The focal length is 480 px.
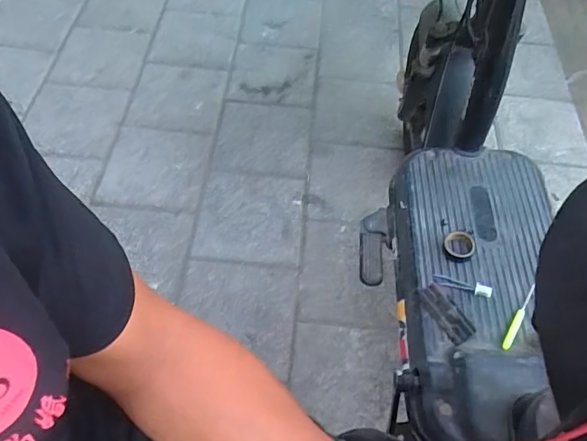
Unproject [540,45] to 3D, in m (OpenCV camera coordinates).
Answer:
(0.631, -0.449, 1.228)

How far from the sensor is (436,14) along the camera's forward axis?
762 millimetres

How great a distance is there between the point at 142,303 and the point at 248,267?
24.28 inches

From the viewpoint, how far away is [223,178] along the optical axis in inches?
40.95

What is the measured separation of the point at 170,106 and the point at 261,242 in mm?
376

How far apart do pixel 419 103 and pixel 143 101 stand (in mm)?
612

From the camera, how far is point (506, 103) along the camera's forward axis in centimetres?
126.4

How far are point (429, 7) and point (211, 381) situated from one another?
26.04 inches

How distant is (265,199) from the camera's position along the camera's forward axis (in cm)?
103.1

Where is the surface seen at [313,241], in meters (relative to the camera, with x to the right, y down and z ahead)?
(0.042, 0.045, 1.004)

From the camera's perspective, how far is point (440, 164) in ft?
2.483

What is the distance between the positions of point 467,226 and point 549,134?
0.719 metres

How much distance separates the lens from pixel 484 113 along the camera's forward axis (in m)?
0.753

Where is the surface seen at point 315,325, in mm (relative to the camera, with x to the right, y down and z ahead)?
(42, 201, 910)

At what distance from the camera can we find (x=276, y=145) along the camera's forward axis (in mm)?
1079

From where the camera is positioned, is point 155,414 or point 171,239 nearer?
point 155,414

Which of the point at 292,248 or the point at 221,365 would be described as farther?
the point at 292,248

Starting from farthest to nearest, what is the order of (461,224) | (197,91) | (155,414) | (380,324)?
(197,91) → (380,324) → (461,224) → (155,414)

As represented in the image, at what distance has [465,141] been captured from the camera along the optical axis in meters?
0.817

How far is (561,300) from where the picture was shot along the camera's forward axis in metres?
0.305

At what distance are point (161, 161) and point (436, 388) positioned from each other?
0.783 meters

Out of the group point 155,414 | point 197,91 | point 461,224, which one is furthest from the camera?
point 197,91

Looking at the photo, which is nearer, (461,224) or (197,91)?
(461,224)
